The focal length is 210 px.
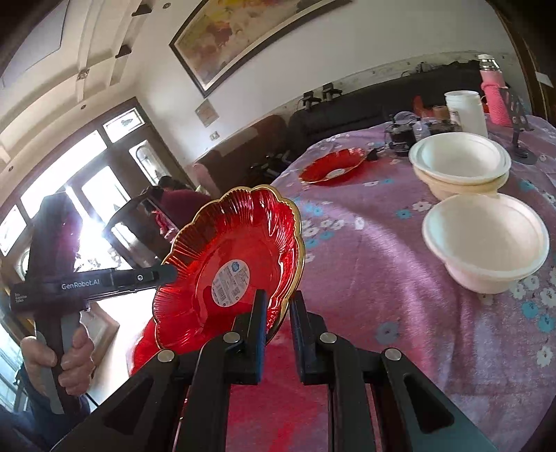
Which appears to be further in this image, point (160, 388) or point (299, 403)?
point (299, 403)

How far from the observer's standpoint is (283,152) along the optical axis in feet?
5.61

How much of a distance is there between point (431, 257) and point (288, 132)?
178.8 centimetres

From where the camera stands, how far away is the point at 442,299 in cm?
13.6

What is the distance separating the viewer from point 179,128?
260.7 centimetres

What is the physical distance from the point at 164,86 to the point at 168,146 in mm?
1086

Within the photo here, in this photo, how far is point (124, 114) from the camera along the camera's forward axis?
2.34m

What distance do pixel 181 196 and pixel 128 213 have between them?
0.77 m

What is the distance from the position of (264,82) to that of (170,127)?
1.84m

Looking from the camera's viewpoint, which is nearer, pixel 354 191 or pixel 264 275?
pixel 264 275

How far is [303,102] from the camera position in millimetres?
1533

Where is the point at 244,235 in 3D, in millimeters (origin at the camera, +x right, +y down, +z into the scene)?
(-28, -4, 200)

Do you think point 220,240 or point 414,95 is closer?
point 220,240

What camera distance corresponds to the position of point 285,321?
0.22 metres

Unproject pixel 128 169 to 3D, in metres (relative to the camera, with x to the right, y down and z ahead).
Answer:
(-2.151, -1.035, 2.498)

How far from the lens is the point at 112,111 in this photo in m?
2.16

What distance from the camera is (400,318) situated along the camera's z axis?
0.502 feet
